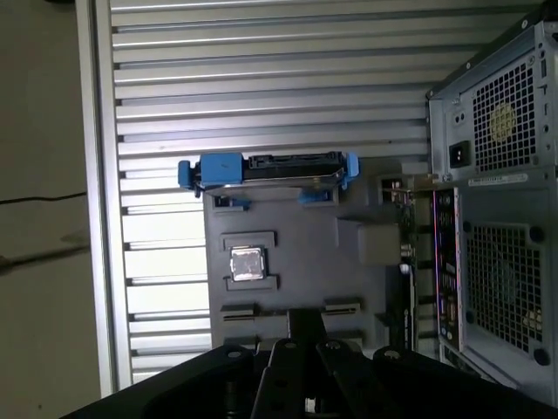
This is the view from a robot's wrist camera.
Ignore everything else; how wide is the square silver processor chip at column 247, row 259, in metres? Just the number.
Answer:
0.036
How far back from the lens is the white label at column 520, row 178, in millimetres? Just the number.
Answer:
239
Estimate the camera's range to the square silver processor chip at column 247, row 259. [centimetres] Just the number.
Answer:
36.1
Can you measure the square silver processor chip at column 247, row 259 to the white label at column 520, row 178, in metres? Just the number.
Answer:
0.247
